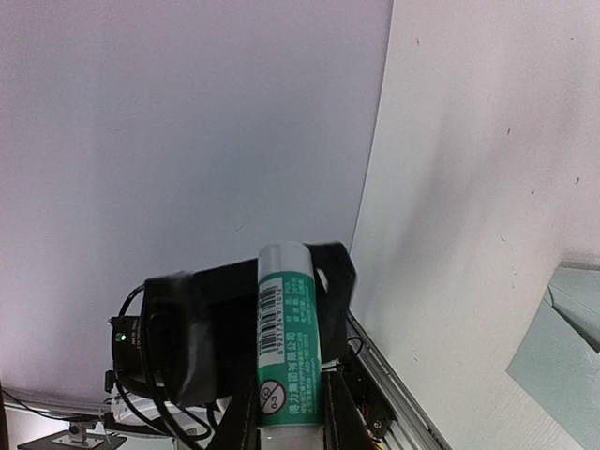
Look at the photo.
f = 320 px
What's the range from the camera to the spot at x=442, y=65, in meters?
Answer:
0.379 meters
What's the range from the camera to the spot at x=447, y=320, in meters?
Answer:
0.374 meters
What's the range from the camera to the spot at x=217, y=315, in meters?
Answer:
0.160 meters
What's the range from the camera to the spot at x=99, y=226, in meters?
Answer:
0.488 meters
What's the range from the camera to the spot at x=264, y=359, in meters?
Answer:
0.088 meters
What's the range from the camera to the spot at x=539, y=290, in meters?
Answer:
0.249 meters
